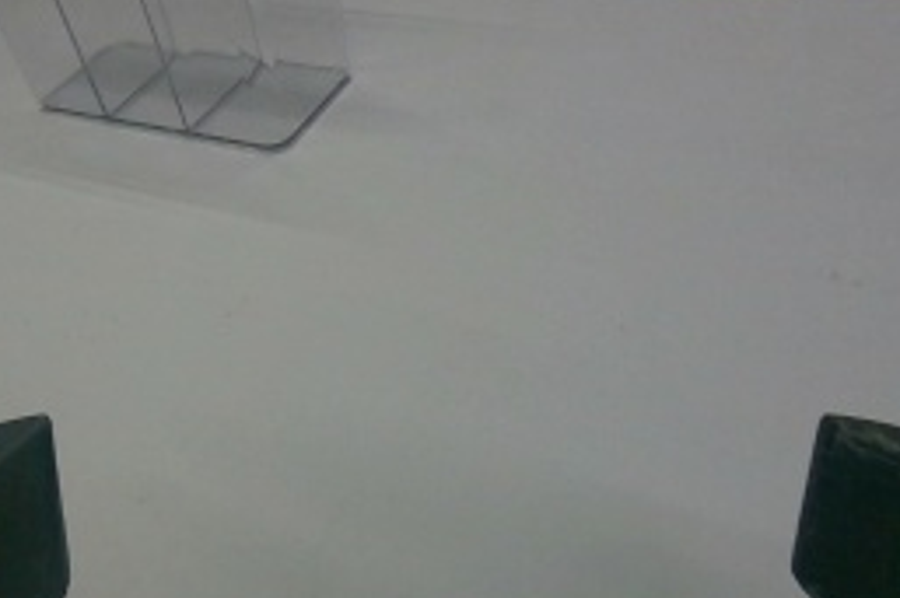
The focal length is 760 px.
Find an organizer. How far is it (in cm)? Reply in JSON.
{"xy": [194, 54], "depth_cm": 26.2}
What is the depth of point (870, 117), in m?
0.246
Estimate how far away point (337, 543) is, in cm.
17.4
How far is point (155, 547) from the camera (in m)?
0.180
